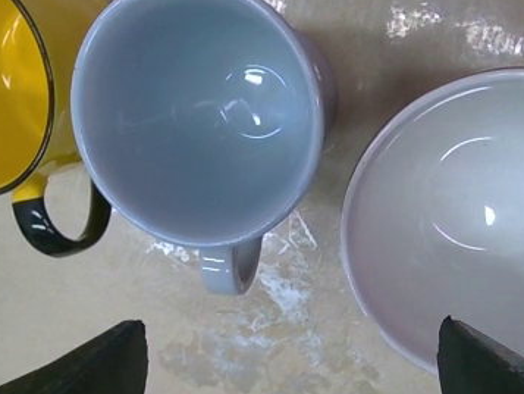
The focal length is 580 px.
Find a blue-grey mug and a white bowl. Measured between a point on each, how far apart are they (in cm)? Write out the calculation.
Blue-grey mug: at (204, 100), depth: about 24.8 cm
White bowl: at (517, 206), depth: about 25.5 cm
Gap in the image plane: about 14.4 cm
Depth gap = 25.5 - 24.8 = 0.7 cm
Distance = sqrt(gap in the image plane^2 + depth gap^2) = sqrt(14.4^2 + 0.7^2) = 14.4 cm
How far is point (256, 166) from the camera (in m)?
0.240
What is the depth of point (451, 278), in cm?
25.0
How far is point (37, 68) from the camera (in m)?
0.286
